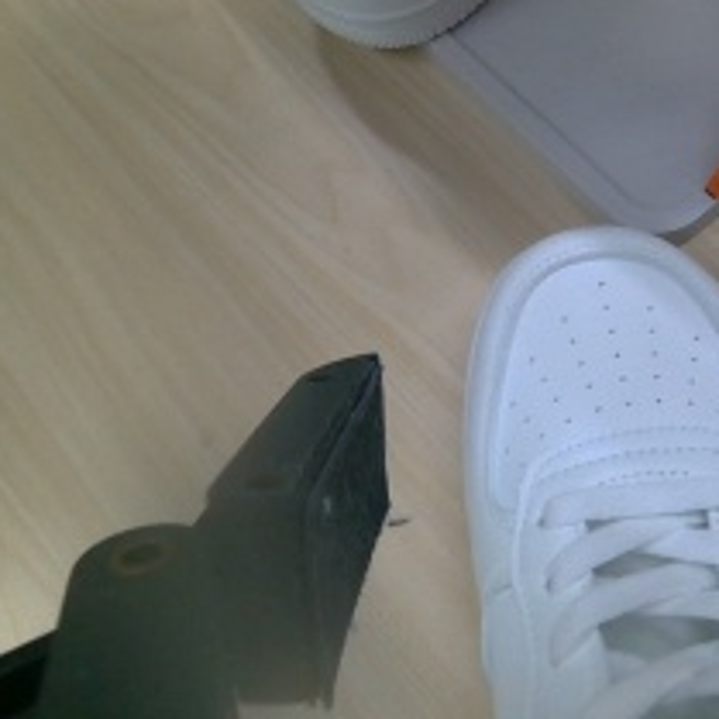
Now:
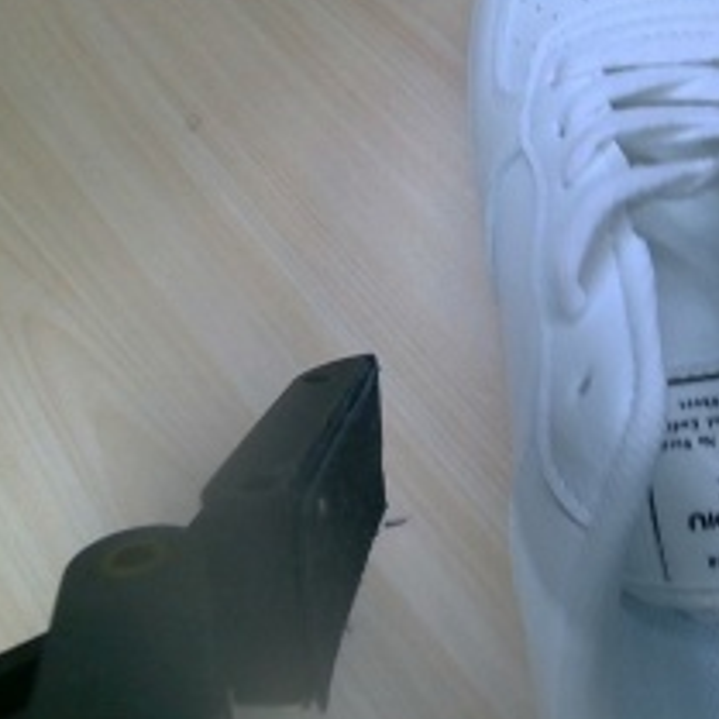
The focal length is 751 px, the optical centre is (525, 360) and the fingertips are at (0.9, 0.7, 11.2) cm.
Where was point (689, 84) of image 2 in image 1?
[665, 539]
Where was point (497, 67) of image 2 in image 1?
[489, 477]
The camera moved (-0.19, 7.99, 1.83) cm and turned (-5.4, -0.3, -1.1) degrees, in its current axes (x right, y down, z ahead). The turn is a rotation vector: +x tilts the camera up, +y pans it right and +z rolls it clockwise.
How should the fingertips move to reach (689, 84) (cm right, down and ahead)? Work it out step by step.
Match in image 1: (665, 539)
Lens distortion: small
Corrected for the turn = (665, 539) rotated by (5.4, 0.3, 1.1) degrees = (664, 468)
Disparity in y = 468 - 84 = 384 px
Pixels from centre = 468 - 360 = 108 px
Depth = (focal length * move down - pixels from centre * move ahead) / disparity = (751 * 7.99 - 108 * 1.83) / 384 = (6000.49 - 197.64) / 384 = 5802.85 / 384 = 15.1 cm
Right of the camera = (x - centre x) * depth / focal length = (689 - 525) * 15.1 / 751 = 3.3 cm
Down from the camera = (y - centre y) * depth / focal length = (84 - 360) * 15.1 / 751 = -5.5 cm
From the fingertips = (right, down, depth) - fingertips = (3.3, -5.5, 15.1) - (0.9, 0.7, 11.2) = (2.4, -6.2, 3.9) cm
Is that point where the fingertips would close? no
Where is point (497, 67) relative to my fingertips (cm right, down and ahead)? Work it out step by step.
Match in image 1: (489, 477)
Lens distortion: small
Corrected for the turn = (489, 477) rotated by (5.4, 0.3, 1.1) degrees = (492, 405)
Disparity in y = 405 - 67 = 338 px
Pixels from centre = 405 - 360 = 45 px
Depth = (focal length * move down - pixels from centre * move ahead) / disparity = (751 * 7.99 - 45 * 1.83) / 338 = (6000.49 - 82.35) / 338 = 5918.14 / 338 = 17.5 cm
Right of the camera = (x - centre x) * depth / focal length = (497 - 525) * 17.5 / 751 = -0.7 cm
Down from the camera = (y - centre y) * depth / focal length = (67 - 360) * 17.5 / 751 = -6.8 cm
From the fingertips = (right, down, depth) - fingertips = (-0.7, -6.8, 17.5) - (0.9, 0.7, 11.2) = (-1.6, -7.5, 6.3) cm
Is that point where the fingertips would close? no
